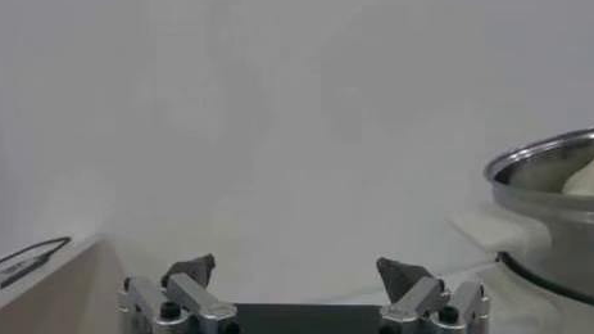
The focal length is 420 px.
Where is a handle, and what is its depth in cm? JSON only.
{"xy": [498, 229], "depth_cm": 31.5}
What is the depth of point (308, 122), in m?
0.66
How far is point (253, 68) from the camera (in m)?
0.66
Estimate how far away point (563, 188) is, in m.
0.43
